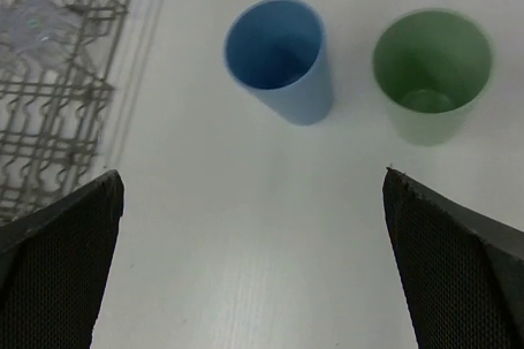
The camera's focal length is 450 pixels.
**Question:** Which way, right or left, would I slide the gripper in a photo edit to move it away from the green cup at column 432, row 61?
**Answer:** left

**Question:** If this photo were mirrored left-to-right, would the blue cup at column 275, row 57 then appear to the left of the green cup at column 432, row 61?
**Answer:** no

